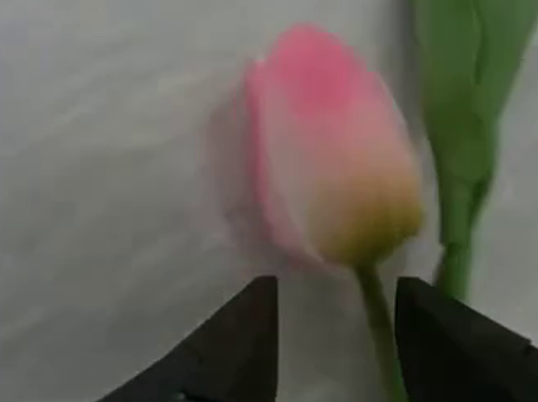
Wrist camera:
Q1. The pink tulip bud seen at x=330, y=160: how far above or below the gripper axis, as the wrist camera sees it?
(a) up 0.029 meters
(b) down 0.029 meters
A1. a

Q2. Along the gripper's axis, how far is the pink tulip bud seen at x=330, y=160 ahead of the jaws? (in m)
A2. 0.007 meters

